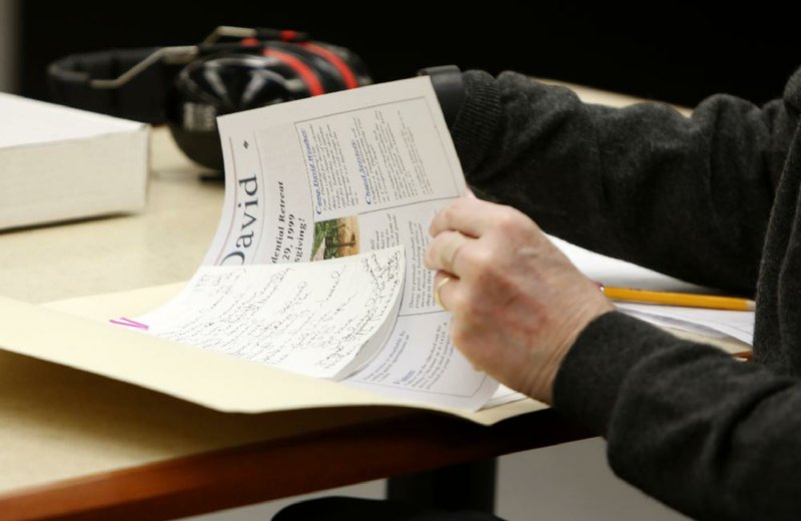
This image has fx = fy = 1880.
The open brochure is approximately 0.7 feet in width.
